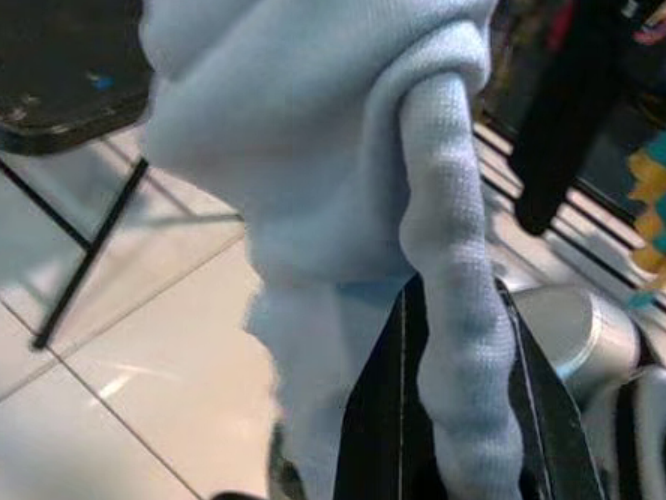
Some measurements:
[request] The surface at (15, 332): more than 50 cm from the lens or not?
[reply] yes
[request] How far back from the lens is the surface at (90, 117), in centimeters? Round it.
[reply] 78
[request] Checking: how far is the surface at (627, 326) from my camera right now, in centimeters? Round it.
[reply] 33
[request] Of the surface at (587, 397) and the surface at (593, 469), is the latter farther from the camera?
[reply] no
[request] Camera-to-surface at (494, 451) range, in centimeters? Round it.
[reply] 6
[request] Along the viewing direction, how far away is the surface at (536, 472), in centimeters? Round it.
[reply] 7
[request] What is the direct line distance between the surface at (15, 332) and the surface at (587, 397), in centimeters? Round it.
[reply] 85
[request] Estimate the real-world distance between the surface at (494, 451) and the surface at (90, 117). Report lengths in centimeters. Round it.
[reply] 81
